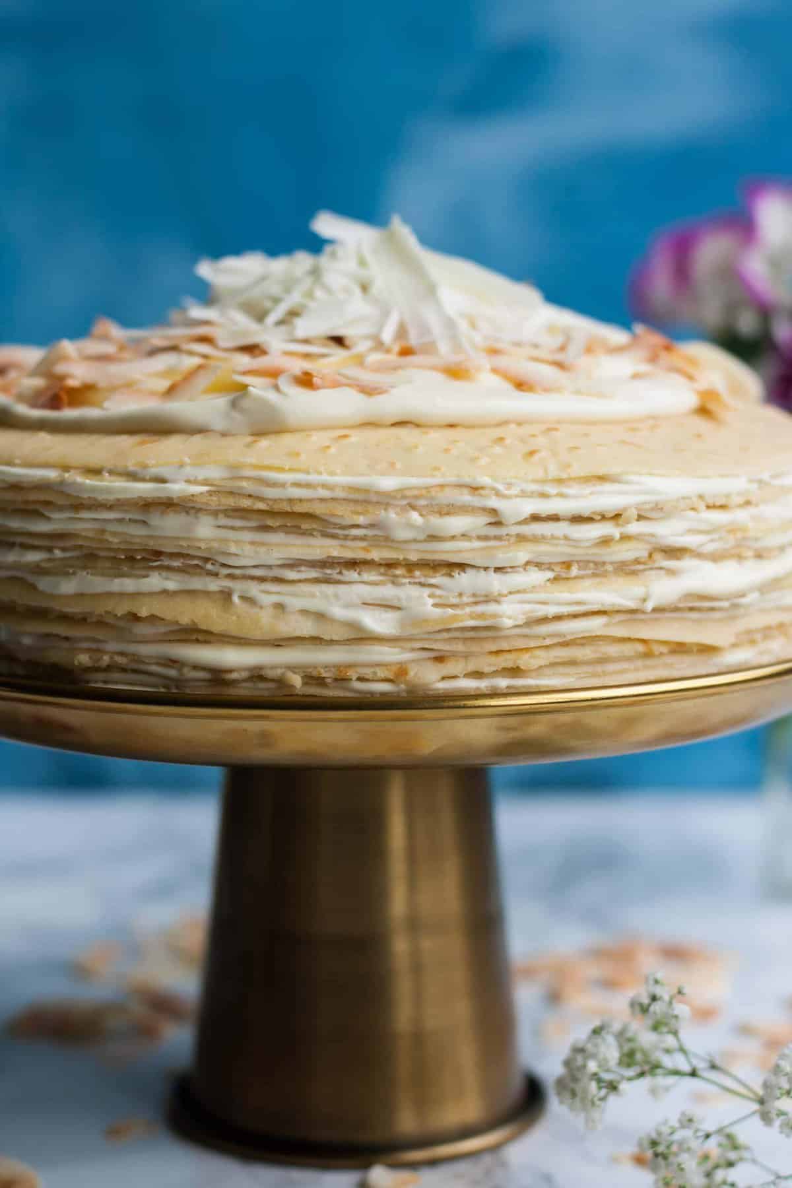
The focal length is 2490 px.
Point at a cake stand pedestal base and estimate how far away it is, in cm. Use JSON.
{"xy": [356, 973], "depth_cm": 67.6}
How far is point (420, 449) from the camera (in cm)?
58.4
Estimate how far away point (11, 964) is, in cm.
81.3
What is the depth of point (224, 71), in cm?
100.3
